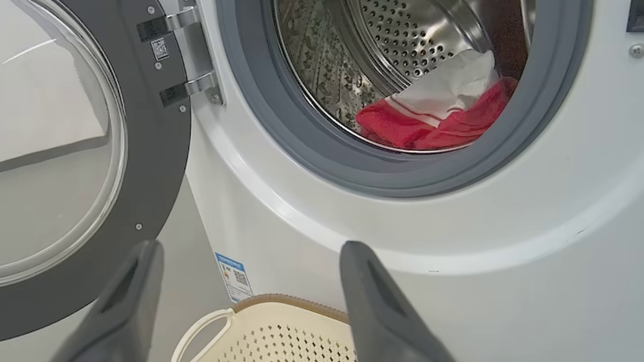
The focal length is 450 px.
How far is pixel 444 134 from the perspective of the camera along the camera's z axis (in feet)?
1.554

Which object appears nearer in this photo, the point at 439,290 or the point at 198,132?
the point at 439,290

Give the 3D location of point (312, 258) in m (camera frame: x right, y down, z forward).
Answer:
(-0.013, 0.092, 0.530)

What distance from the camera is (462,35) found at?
60.7 cm

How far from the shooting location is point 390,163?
0.461 meters

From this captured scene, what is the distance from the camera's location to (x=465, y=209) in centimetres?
40.5

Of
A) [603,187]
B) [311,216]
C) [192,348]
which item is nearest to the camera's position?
[603,187]

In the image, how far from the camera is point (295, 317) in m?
0.562

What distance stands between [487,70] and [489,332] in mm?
259

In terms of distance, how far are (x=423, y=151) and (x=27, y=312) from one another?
44.8 cm

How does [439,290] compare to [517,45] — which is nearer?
[439,290]

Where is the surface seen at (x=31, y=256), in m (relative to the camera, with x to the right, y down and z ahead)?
(-0.286, 0.076, 0.390)

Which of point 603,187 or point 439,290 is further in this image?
point 439,290

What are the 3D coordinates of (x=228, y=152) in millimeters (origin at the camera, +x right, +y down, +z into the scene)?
(-111, -33, 514)

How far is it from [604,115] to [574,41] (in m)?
0.052

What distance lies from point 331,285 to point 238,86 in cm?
25.5

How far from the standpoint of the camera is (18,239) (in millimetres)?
375

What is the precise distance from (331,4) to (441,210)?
0.355 metres

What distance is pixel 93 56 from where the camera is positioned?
37.4 cm

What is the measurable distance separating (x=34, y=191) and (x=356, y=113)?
368 millimetres

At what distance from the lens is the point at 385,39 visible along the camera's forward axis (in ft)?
2.077

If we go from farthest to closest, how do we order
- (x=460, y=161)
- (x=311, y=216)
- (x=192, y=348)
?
(x=192, y=348), (x=311, y=216), (x=460, y=161)

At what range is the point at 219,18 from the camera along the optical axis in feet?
1.416
